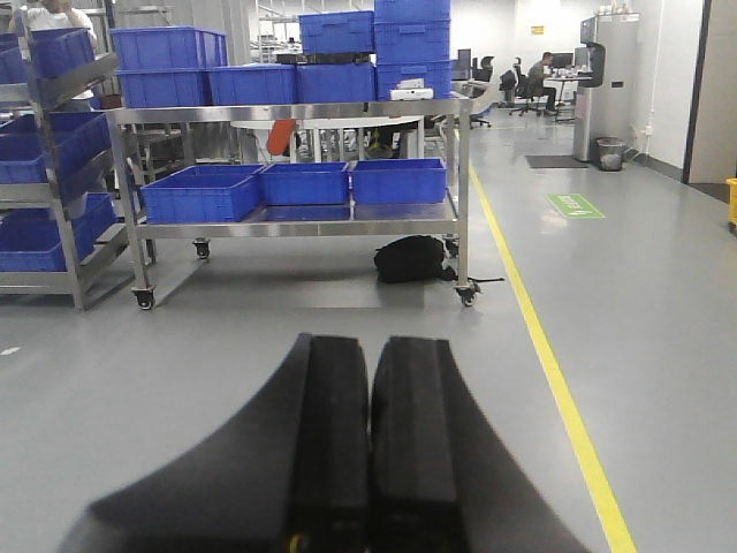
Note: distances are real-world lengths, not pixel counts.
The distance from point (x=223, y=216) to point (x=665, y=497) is 1.78 meters.
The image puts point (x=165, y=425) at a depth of 1.61 meters.
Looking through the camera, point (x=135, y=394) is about 1.78 meters away.
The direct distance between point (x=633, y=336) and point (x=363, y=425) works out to 2.21 meters.
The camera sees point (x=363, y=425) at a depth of 0.09 meters.
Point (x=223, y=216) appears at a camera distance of 2.36 meters.
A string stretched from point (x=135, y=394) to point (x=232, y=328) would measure 0.50 meters.
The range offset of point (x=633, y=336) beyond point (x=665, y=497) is 0.75 meters.
